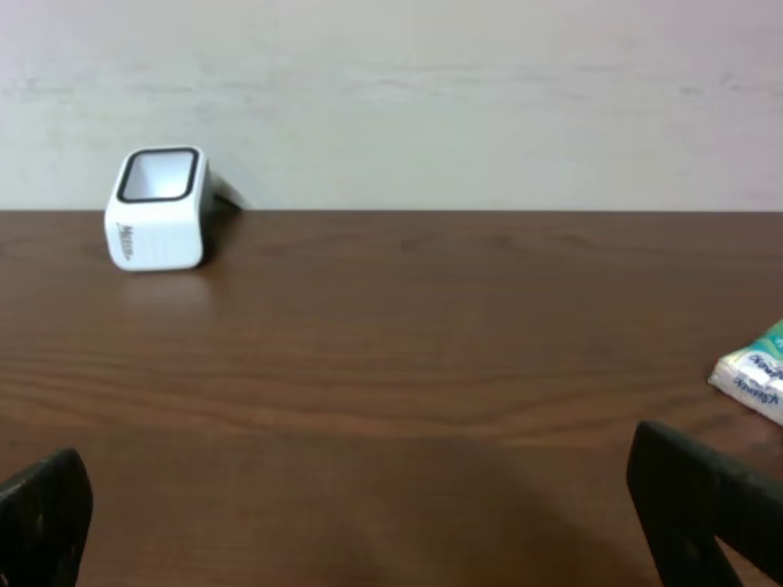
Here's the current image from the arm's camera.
How much more forward travel do the fingers need to be level with the green packet at (770, 374)? Round it.
=> 20 centimeters or so.
Tell me the sideways distance I'd have to cover to line up with the green packet at (770, 374). Round it.
=> Looks like 26 centimeters to the right.
